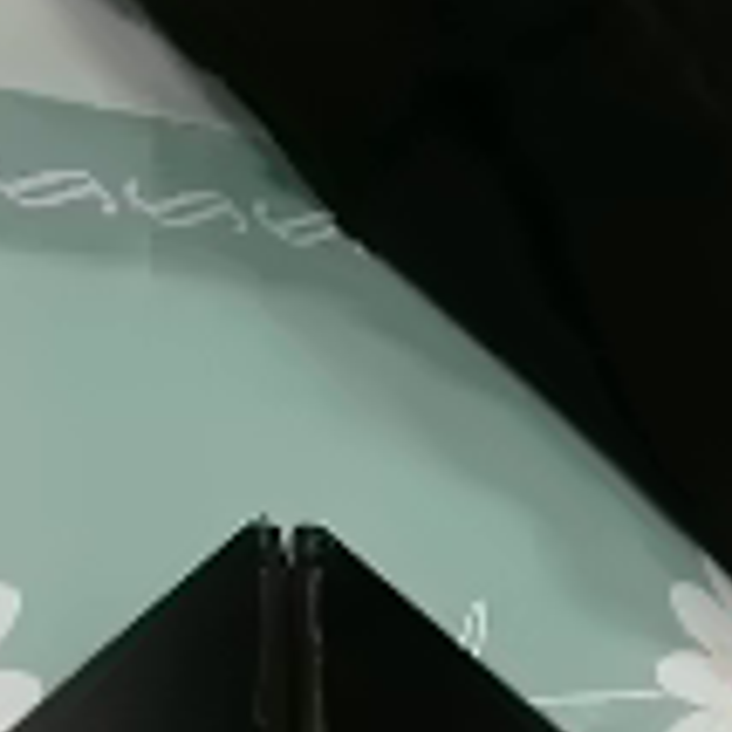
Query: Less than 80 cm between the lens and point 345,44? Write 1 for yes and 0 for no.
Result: 1
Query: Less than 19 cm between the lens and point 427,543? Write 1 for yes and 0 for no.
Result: 0
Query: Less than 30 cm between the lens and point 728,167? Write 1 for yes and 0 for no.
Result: 0
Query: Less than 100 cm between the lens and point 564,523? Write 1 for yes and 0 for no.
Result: 1
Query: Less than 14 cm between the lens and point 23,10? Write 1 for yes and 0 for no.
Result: 0
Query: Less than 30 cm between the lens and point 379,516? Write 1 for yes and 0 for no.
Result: 0
